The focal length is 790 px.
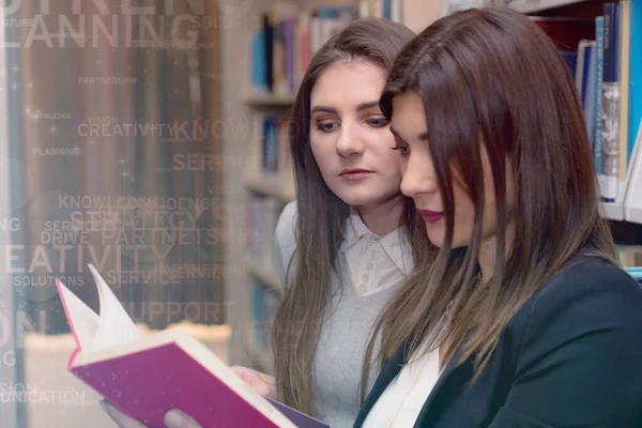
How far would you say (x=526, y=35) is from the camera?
31.8 inches

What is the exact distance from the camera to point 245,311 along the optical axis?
7.35 feet

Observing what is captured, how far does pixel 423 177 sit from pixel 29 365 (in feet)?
3.76

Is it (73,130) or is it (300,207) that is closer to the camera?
(300,207)

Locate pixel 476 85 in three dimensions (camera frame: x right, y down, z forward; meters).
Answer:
(0.15, -0.13, 0.78)

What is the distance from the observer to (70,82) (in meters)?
1.71

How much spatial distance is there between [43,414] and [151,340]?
102cm

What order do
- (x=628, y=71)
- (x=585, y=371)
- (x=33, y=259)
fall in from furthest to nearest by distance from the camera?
1. (x=33, y=259)
2. (x=628, y=71)
3. (x=585, y=371)

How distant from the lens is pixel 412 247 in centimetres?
119

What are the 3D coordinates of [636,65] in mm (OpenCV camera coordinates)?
(472, -222, 1179)

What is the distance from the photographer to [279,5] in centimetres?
218

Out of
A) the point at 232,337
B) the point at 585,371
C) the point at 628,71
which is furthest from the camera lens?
the point at 232,337

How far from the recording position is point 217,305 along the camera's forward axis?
2025 mm

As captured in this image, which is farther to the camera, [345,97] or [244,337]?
[244,337]

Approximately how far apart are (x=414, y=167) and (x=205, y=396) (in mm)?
327

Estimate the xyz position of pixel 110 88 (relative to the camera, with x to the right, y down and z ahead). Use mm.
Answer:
(-454, -272, 1702)

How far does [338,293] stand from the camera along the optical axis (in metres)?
1.29

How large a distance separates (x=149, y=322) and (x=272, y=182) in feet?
2.08

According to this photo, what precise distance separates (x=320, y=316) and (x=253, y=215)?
105cm

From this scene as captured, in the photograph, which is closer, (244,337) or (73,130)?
(73,130)

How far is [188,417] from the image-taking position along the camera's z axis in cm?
86

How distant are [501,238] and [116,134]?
1.16 m

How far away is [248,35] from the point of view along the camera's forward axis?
6.84 feet
